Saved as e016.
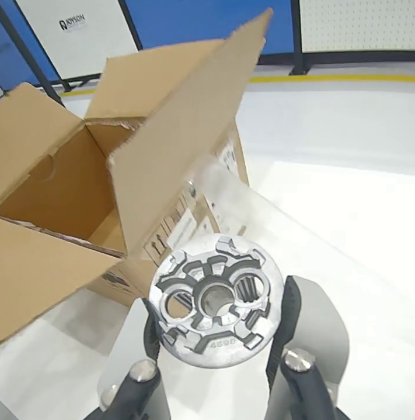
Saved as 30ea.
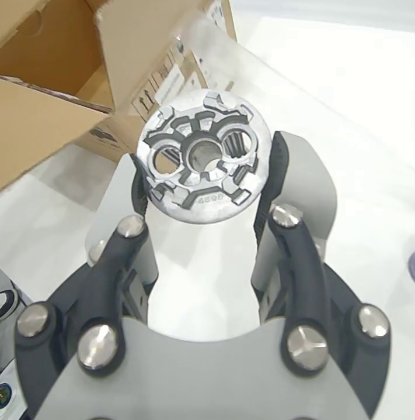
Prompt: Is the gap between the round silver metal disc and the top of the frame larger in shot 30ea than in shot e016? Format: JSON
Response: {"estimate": "no"}

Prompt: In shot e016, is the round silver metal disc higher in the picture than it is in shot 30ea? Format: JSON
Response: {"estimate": "no"}

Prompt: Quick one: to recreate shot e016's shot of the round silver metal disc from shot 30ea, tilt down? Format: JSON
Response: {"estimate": "no"}

